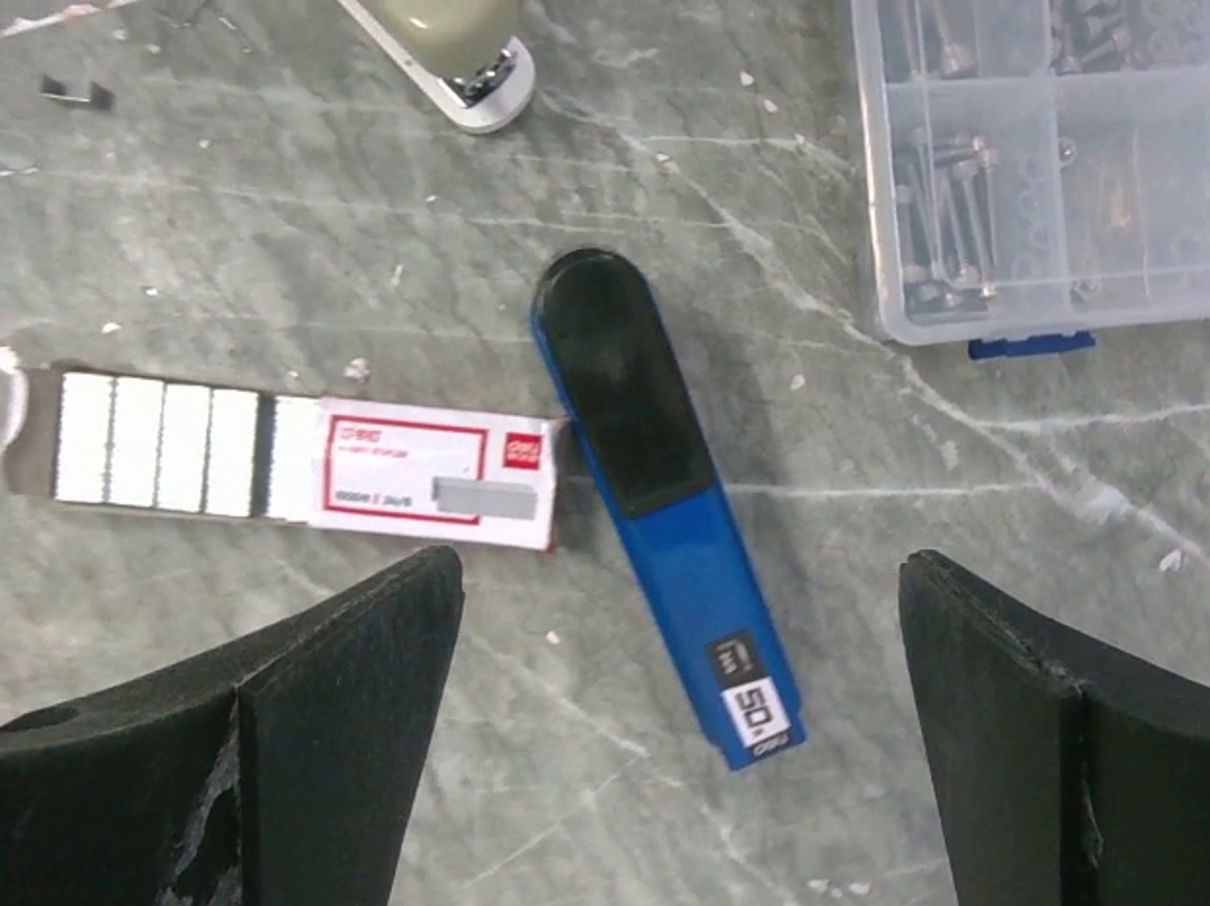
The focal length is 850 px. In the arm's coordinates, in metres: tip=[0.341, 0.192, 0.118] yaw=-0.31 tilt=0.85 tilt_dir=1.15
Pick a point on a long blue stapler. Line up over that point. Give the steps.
Long blue stapler: at (603, 339)
Where the gripper would land: (661, 533)
Offset right in the picture ≈ -0.014 m
Offset up in the picture ≈ 0.046 m
Picture right, in the arm's axes = (cos(yaw), sin(yaw)) = (cos(-0.31), sin(-0.31)) = (0.952, -0.305)
Picture up, in the arm's axes = (-sin(yaw), cos(yaw)) = (0.305, 0.952)
Move = offset right * picture right + offset up * picture up = -0.014 * (0.952, -0.305) + 0.046 * (0.305, 0.952) = (0.001, 0.048) m
Goal = tip + move = (0.341, 0.192) + (0.001, 0.048) = (0.342, 0.240) m
Distance to move = sqrt(0.001^2 + 0.048^2) = 0.048 m
Already lined up (within 0.02 m)? 0.048 >= 0.02, so no
